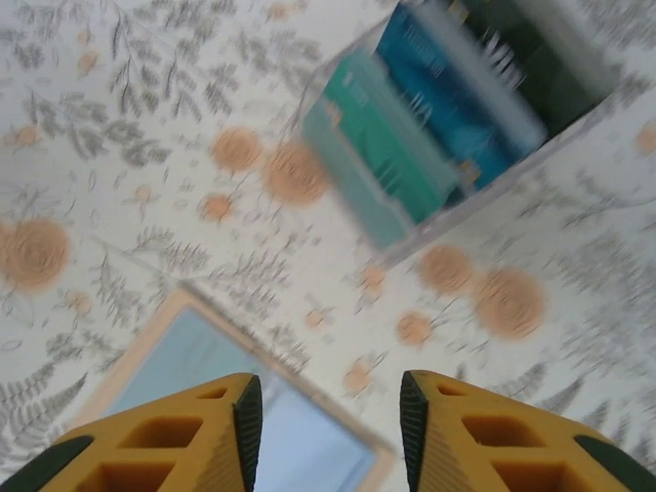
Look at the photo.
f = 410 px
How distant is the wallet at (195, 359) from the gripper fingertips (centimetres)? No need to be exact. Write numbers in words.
Sixteen centimetres
